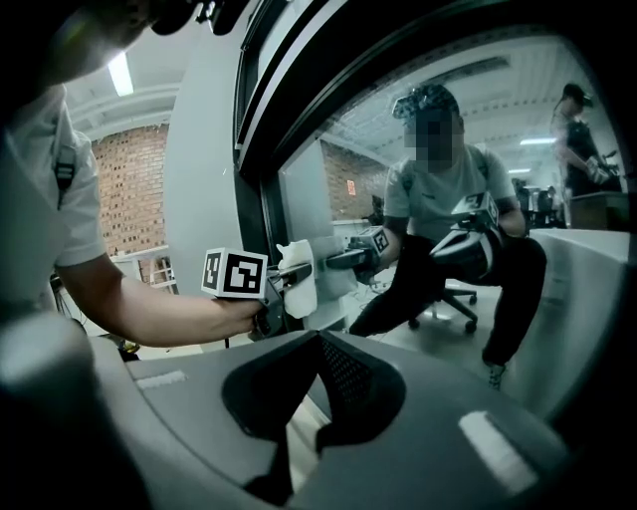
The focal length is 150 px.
Find the distance between pixel 374,346 and the camera. (in inches) Answer in JSON.
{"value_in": 3.1}
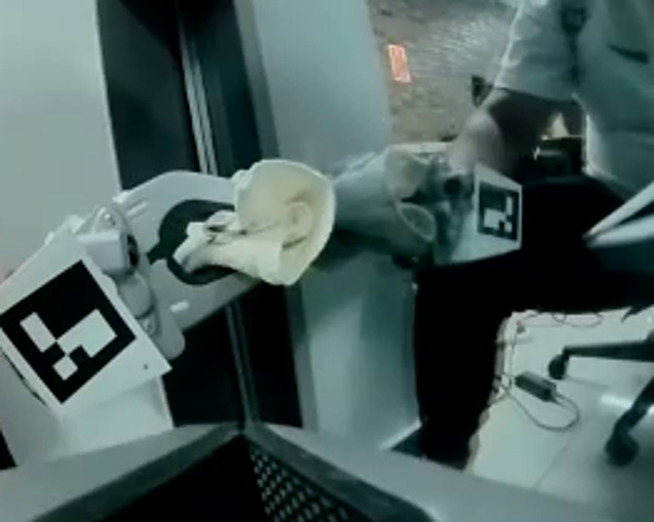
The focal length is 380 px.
Find the distance between pixel 527,108 and the camera. (in inches) Answer in JSON.
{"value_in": 19.9}
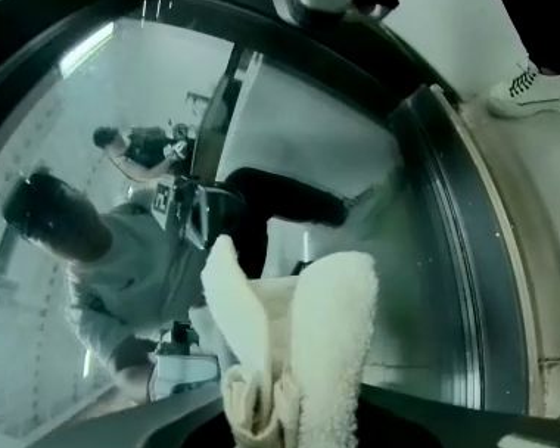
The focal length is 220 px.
Find the distance between the cloth near 308,385 and the camera. (in inches) Answer in JSON.
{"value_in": 2.3}
